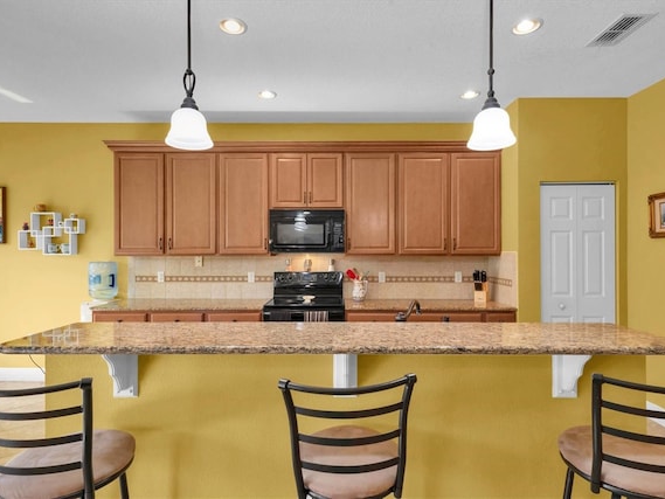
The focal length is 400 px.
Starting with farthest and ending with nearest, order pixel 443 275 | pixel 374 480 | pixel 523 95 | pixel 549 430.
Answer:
pixel 443 275, pixel 523 95, pixel 549 430, pixel 374 480

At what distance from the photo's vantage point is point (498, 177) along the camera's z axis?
3.73m

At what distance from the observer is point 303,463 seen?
1.24 metres

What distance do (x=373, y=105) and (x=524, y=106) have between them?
131cm

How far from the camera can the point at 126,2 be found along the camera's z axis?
217 cm

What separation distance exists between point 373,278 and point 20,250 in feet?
11.9

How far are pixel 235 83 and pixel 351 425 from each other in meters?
2.68

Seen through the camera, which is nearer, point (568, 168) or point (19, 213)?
point (568, 168)

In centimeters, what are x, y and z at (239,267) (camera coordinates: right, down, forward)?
(-97, 18, 414)

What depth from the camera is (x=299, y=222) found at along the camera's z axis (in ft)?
12.3

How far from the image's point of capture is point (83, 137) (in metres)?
4.14

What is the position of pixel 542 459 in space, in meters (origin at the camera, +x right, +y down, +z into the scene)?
(0.90, 0.90, 1.69)

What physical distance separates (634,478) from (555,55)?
2568mm

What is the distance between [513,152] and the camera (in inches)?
138

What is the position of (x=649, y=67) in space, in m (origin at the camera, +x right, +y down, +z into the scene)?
(2.33, -1.34, 2.87)

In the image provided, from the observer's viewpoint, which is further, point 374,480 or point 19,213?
point 19,213

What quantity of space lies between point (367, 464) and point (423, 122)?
3.48 metres

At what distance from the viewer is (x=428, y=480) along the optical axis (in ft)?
5.59

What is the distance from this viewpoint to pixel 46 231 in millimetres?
4064

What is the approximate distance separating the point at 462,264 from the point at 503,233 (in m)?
0.54

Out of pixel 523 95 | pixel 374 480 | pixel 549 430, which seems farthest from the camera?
pixel 523 95

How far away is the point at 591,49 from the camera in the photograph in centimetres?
261

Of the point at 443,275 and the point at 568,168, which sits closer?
the point at 568,168
